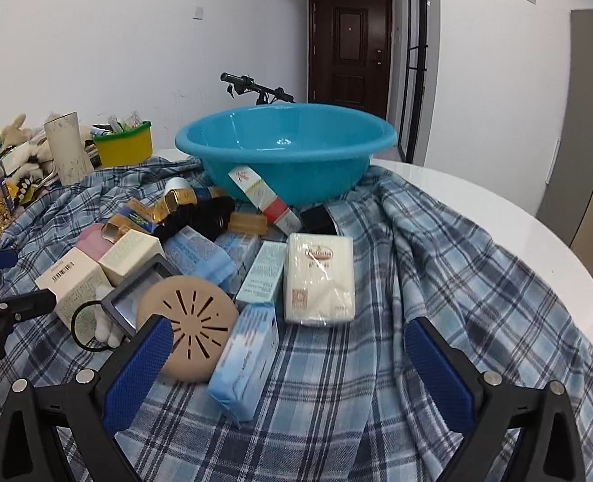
<question>depth of the point at (509,191)
Roughly is fine. Don't use digits.</question>
<answer>One hundred thirty-eight centimetres</answer>
<question>Say how far the point at (184,310) is from the point at (509,191). Roughly is fine. Don't use digits.</question>
<answer>One hundred ninety-three centimetres</answer>
<question>Of the point at (96,265) and the point at (406,98), which has the smaller depth?</question>
<answer>The point at (96,265)</answer>
